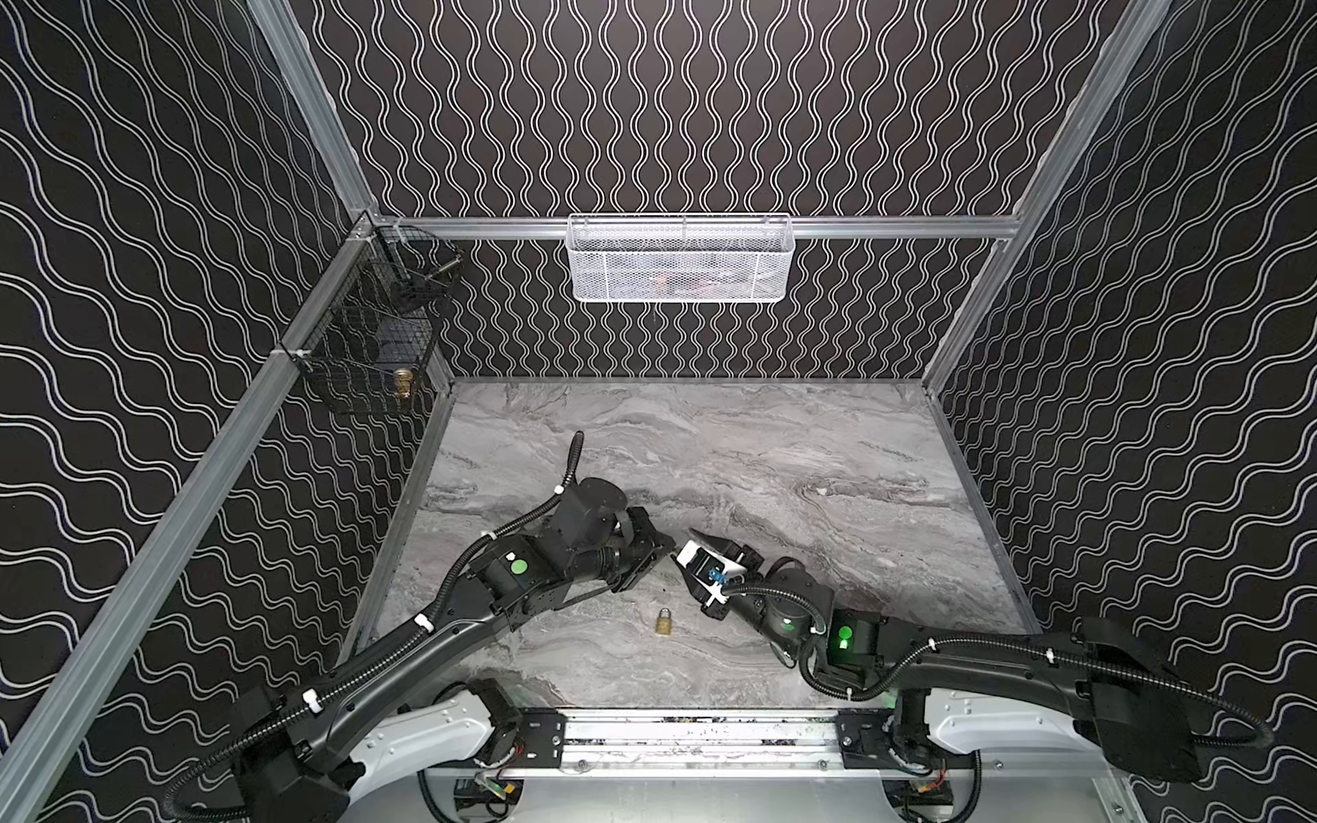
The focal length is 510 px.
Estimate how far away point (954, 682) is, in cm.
50.2
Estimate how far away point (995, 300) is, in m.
1.038
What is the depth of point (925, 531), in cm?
97.5
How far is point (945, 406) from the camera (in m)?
1.242
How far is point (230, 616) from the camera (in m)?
0.646
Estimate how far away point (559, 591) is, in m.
0.529
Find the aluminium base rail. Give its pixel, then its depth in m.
(634, 745), 0.768 m
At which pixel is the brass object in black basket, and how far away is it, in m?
(402, 375), 0.823 m
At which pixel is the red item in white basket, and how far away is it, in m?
(664, 278), 0.971 m
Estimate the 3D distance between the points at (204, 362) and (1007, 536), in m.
1.303
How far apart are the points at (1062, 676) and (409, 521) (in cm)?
102.1
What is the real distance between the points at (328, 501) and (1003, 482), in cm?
123.0
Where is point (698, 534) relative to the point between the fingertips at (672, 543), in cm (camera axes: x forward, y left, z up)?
-2.6, -3.5, 1.8
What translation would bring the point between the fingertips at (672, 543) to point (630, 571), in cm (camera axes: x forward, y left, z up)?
-8.5, 5.5, -1.7
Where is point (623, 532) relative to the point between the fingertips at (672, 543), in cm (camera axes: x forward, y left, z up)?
-8.3, 6.3, 3.1
